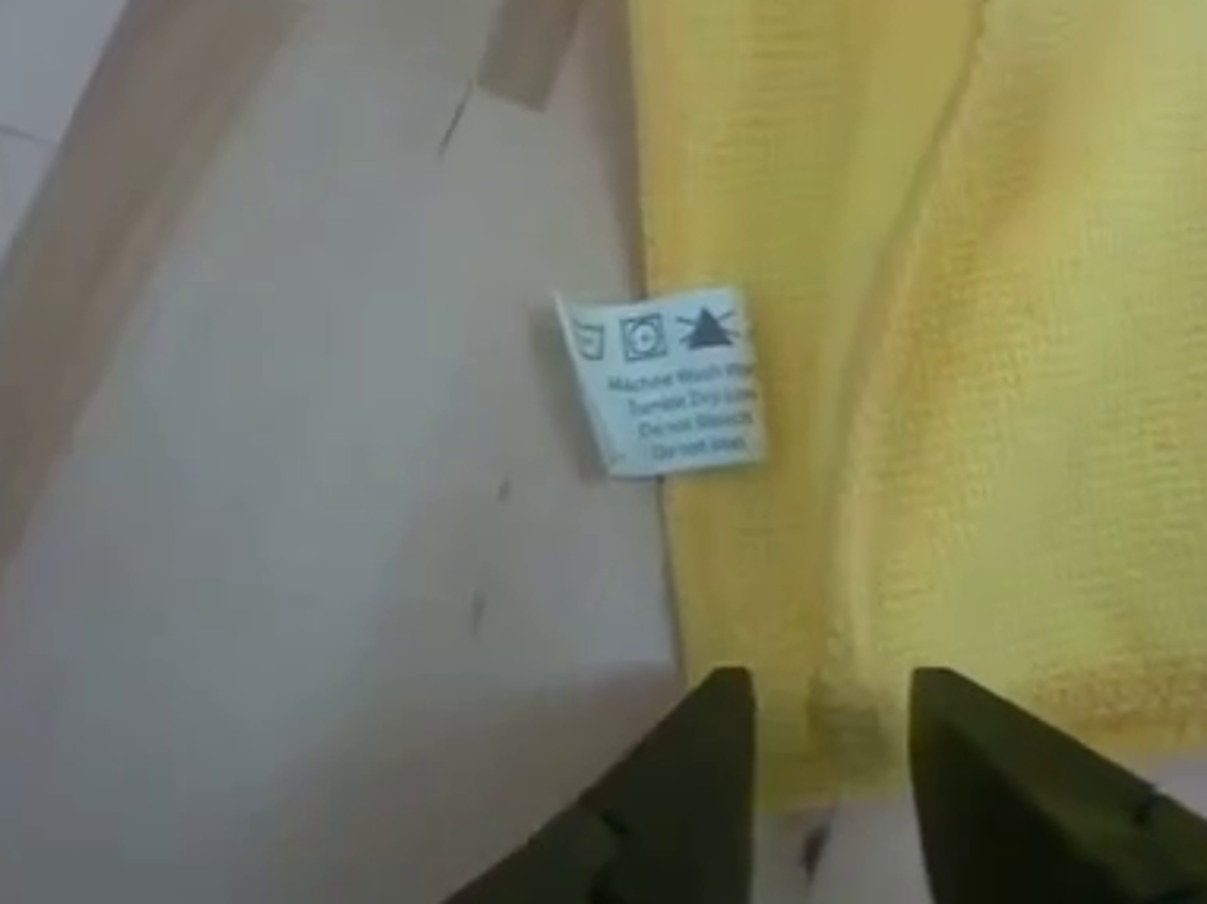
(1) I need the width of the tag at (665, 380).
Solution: 2.1 centimeters
